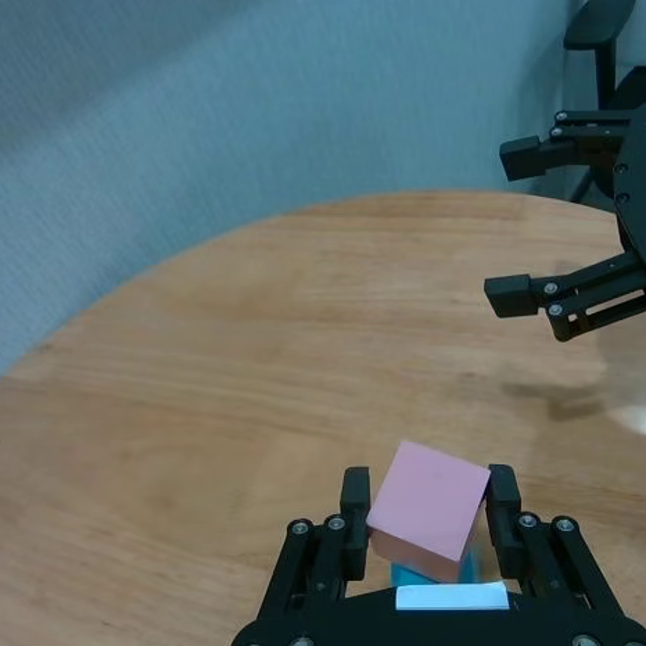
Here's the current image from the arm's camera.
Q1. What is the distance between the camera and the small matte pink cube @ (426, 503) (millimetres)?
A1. 163 mm

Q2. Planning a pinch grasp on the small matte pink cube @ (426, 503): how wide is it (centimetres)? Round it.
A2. 3 cm

